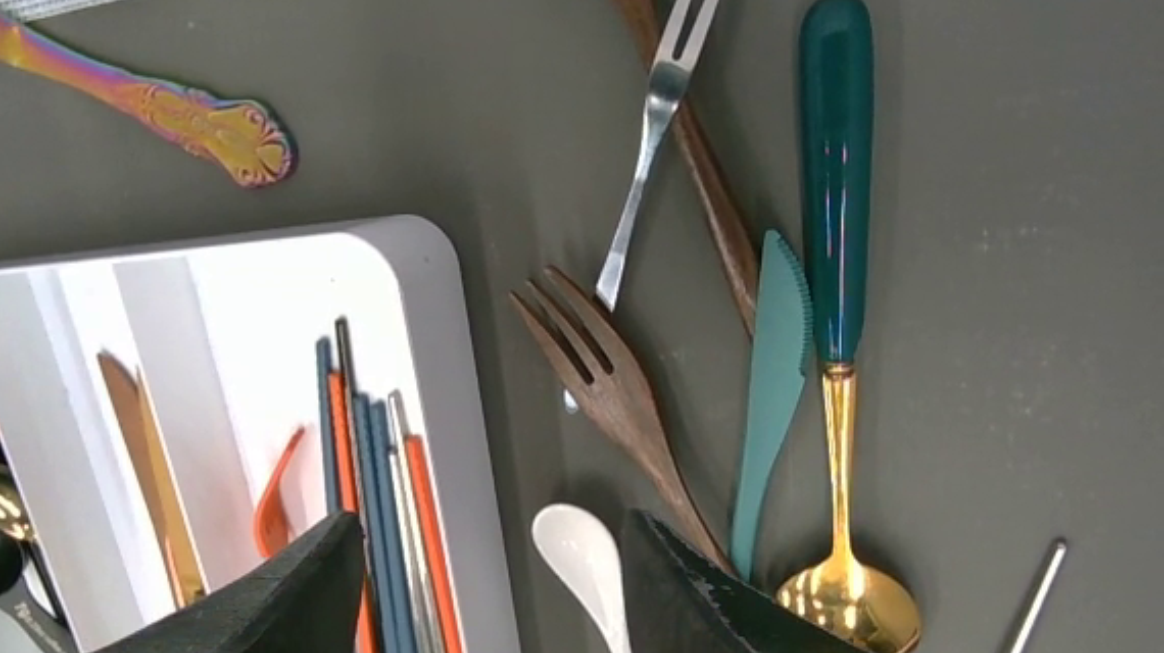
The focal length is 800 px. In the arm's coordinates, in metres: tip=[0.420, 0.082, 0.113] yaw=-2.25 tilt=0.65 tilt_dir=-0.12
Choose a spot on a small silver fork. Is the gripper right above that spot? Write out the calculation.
Small silver fork: pixel (670, 72)
Where the gripper would land: (609, 395)
Error right in the picture ≈ 0.012 m
Error up in the picture ≈ 0.083 m
Picture right, in the arm's axes = (cos(yaw), sin(yaw)) = (cos(-2.25), sin(-2.25)) = (-0.628, -0.778)
Picture up, in the arm's axes = (-sin(yaw), cos(yaw)) = (0.778, -0.628)
Move = error right * picture right + error up * picture up = 0.012 * (-0.628, -0.778) + 0.083 * (0.778, -0.628) = (0.057, -0.061) m
New position = tip + move = (0.420, 0.082) + (0.057, -0.061) = (0.477, 0.021) m
Distance to move = sqrt(0.057^2 + (-0.061)^2) = 0.083 m
Lined up (within 0.02 m)? 0.083 >= 0.02, so no
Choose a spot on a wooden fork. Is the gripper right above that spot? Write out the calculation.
Wooden fork: pixel (576, 337)
Where the gripper would land: (609, 395)
Error right in the picture ≈ -0.010 m
Error up in the picture ≈ 0.015 m
Picture right, in the arm's axes = (cos(yaw), sin(yaw)) = (cos(-2.25), sin(-2.25)) = (-0.628, -0.778)
Picture up, in the arm's axes = (-sin(yaw), cos(yaw)) = (0.778, -0.628)
Move = error right * picture right + error up * picture up = -0.010 * (-0.628, -0.778) + 0.015 * (0.778, -0.628) = (0.018, -0.002) m
New position = tip + move = (0.420, 0.082) + (0.018, -0.002) = (0.438, 0.080) m
Distance to move = sqrt(0.018^2 + (-0.002)^2) = 0.018 m
Lined up (within 0.02 m)? 0.018 < 0.02, so yes
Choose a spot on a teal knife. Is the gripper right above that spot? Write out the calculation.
Teal knife: pixel (785, 317)
Where the gripper would land: (609, 395)
Error right in the picture ≈ 0.044 m
Error up in the picture ≈ 0.027 m
Picture right, in the arm's axes = (cos(yaw), sin(yaw)) = (cos(-2.25), sin(-2.25)) = (-0.628, -0.778)
Picture up, in the arm's axes = (-sin(yaw), cos(yaw)) = (0.778, -0.628)
Move = error right * picture right + error up * picture up = 0.044 * (-0.628, -0.778) + 0.027 * (0.778, -0.628) = (-0.007, -0.051) m
New position = tip + move = (0.420, 0.082) + (-0.007, -0.051) = (0.413, 0.031) m
Distance to move = sqrt((-0.007)^2 + (-0.051)^2) = 0.051 m
Lined up (within 0.02 m)? 0.051 >= 0.02, so no
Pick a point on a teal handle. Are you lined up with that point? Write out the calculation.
Teal handle: pixel (834, 31)
Where the gripper would land: (609, 395)
Error right in the picture ≈ 0.048 m
Error up in the picture ≈ 0.092 m
Picture right, in the arm's axes = (cos(yaw), sin(yaw)) = (cos(-2.25), sin(-2.25)) = (-0.628, -0.778)
Picture up, in the arm's axes = (-sin(yaw), cos(yaw)) = (0.778, -0.628)
Move = error right * picture right + error up * picture up = 0.048 * (-0.628, -0.778) + 0.092 * (0.778, -0.628) = (0.041, -0.095) m
New position = tip + move = (0.420, 0.082) + (0.041, -0.095) = (0.461, -0.013) m
Distance to move = sqrt(0.041^2 + (-0.095)^2) = 0.103 m
Lined up (within 0.02 m)? 0.103 >= 0.02, so no
